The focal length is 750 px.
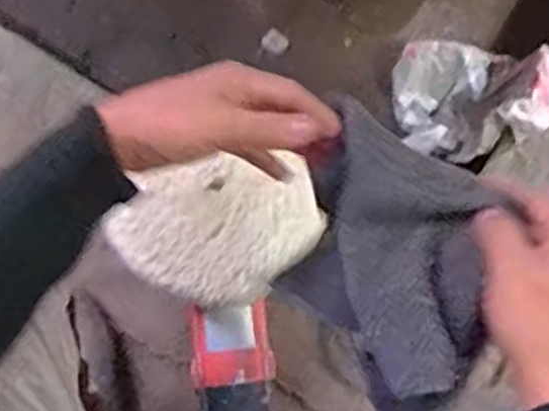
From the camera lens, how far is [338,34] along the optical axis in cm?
117.8

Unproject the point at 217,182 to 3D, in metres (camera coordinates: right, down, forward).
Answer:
(-0.058, -0.023, 0.768)

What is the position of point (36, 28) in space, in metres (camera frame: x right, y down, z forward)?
(-0.344, -0.255, 1.066)

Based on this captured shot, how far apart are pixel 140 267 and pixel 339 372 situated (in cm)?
28.1

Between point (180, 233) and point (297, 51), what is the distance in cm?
52.4

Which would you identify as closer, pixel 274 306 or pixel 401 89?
pixel 274 306

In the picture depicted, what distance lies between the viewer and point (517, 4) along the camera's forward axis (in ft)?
4.034

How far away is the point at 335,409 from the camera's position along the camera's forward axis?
878mm

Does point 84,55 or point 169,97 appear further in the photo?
point 84,55

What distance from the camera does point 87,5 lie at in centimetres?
108.8

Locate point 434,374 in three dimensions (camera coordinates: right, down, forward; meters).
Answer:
(0.094, 0.099, 0.449)

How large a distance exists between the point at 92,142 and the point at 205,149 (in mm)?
71

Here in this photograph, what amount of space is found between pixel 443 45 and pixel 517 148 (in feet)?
0.688

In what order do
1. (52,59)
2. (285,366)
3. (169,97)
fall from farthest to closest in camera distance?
(52,59) > (285,366) > (169,97)

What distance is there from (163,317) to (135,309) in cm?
3.6

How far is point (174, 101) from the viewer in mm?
453

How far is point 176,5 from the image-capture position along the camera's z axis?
4.073 ft

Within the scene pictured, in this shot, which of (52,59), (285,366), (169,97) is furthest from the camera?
(52,59)

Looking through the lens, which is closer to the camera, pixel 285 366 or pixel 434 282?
pixel 434 282

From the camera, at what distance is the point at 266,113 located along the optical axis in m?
0.459

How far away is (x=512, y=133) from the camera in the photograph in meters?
1.001

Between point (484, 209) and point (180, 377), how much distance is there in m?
0.501

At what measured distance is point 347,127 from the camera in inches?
19.40
